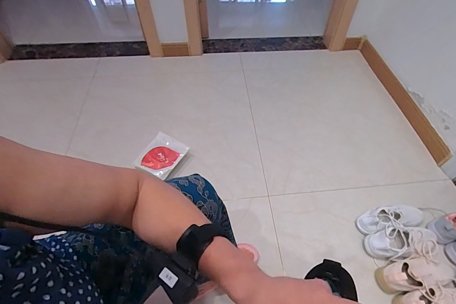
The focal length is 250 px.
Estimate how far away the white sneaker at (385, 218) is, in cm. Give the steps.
Opposite edges: (355, 224), (423, 212)
True span across the line of sight ≈ 24.3 cm
Apparent span = √((423 − 355)² + (224 − 212)²) = 69 px
Depth = focal length × true span / apparent span = 250 × 24.3 / 69 = 88.0 cm
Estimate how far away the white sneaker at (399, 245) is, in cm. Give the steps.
Opposite edges: (363, 243), (437, 243)
True span across the line of sight ≈ 24.4 cm
Apparent span = 437 − 363 = 74 px
Depth = focal length × true span / apparent span = 250 × 24.4 / 74 = 82.4 cm
